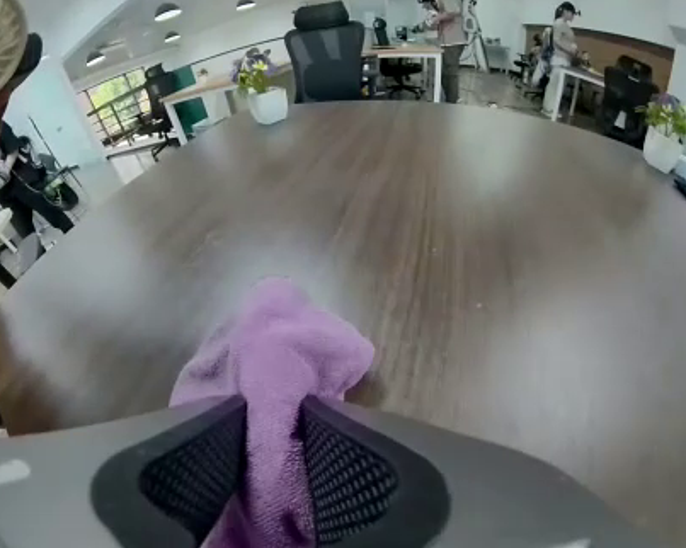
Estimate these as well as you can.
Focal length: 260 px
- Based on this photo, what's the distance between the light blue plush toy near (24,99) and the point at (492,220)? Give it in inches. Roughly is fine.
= Can't see any light blue plush toy
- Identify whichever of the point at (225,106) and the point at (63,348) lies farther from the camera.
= point at (225,106)
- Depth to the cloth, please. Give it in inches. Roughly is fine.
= 4
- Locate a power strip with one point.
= Not in this picture
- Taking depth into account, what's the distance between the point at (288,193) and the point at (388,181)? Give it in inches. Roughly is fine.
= 5
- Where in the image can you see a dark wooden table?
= (497,257)
